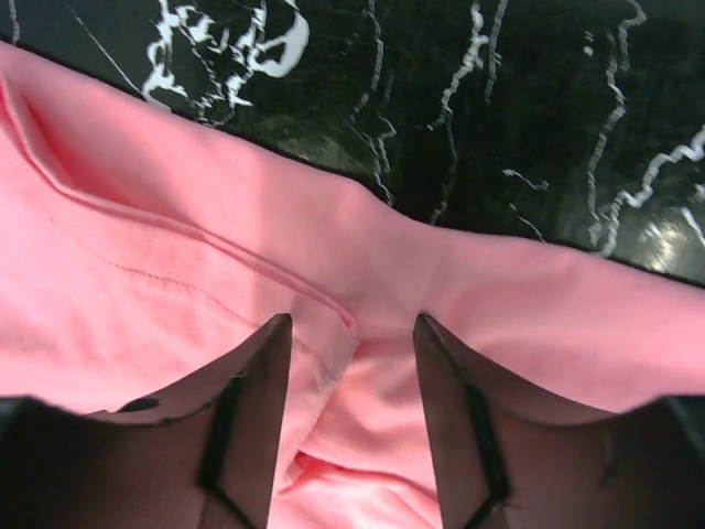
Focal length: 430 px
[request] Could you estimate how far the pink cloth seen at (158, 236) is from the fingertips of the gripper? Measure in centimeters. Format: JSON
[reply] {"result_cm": 7.5}
